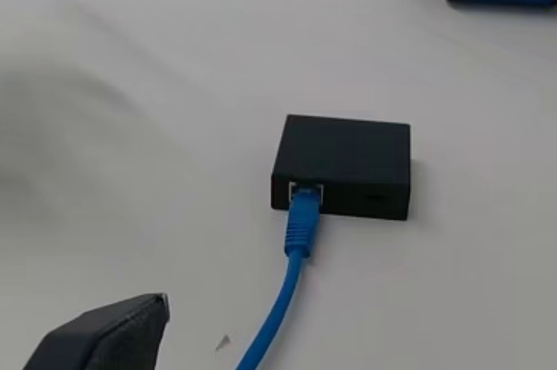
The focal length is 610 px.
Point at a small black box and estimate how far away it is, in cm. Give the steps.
Position in the image: (358, 161)
Opposite edges: (275, 161), (408, 172)
Span in pixels = √((408 − 275)² + (172 − 161)²) = 133 px
True span ≈ 5.5 cm
Distance from the camera = focal length × true span / span in pixels = 610 × 5.5 / 133 = 25.2 cm
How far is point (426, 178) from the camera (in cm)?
27.9
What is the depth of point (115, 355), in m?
0.077
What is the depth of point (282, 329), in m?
0.212
